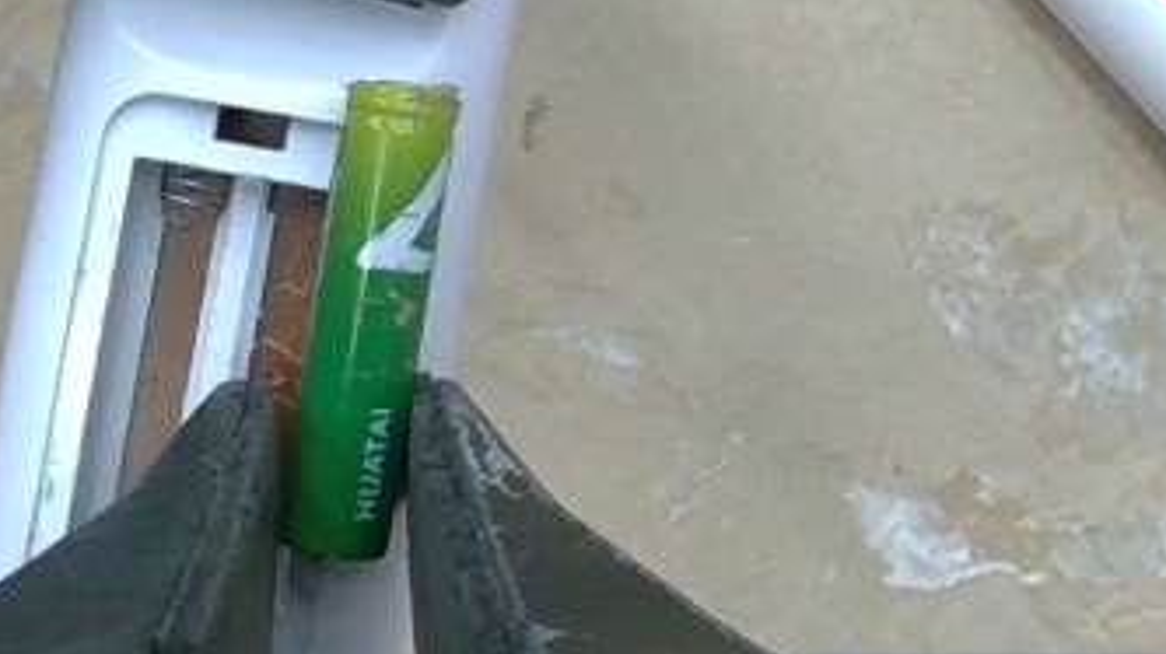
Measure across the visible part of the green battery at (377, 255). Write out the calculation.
Real size ~ 4.4 cm
Edges: (330, 560), (404, 83)
Size in pixels = sqrt((404 - 330)**2 + (560 - 83)**2) = 483 px
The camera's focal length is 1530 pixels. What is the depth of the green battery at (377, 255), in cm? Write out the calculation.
Distance = focal length * real size / size in pixels = 1530 * 4.4 / 483 = 13.9 cm
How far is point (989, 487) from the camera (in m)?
0.274
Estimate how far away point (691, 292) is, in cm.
30.2
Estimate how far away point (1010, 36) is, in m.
0.305
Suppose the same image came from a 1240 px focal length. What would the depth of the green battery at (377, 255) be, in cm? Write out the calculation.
Distance = focal length * real size / size in pixels = 1240 * 4.4 / 483 = 11.3 cm
